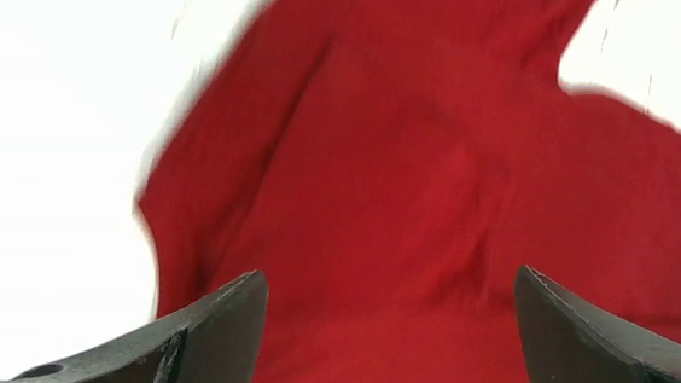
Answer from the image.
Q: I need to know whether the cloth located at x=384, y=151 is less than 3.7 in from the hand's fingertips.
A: No
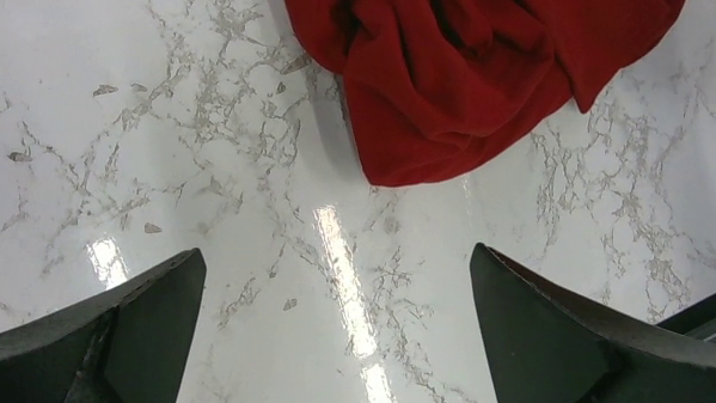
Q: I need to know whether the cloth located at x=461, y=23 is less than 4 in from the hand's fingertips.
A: No
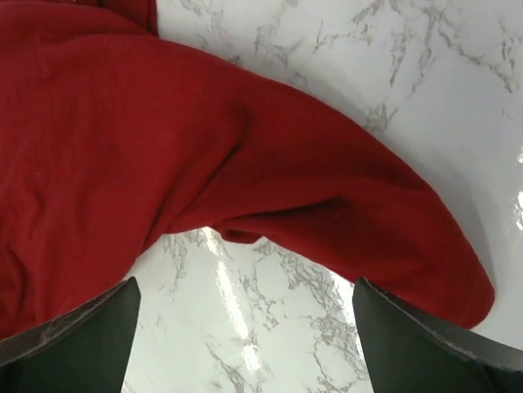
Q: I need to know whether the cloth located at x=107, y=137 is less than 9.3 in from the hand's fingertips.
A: Yes
